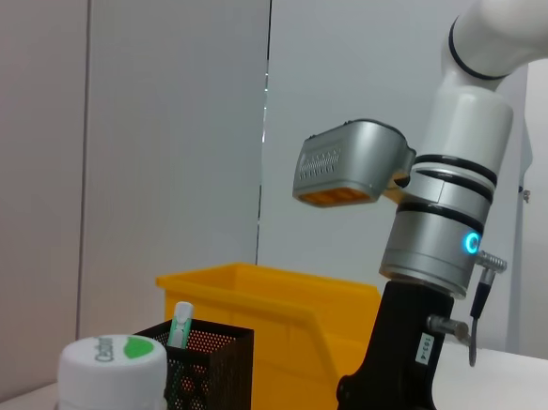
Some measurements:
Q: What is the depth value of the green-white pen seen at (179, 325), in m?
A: ~0.424 m
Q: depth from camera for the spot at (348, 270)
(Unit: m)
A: ~0.932 m
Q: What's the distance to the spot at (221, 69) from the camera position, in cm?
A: ~84.5 cm
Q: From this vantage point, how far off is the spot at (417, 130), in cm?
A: ~88.2 cm
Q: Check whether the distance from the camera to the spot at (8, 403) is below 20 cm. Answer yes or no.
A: no
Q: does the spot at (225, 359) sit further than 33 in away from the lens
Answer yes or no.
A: no
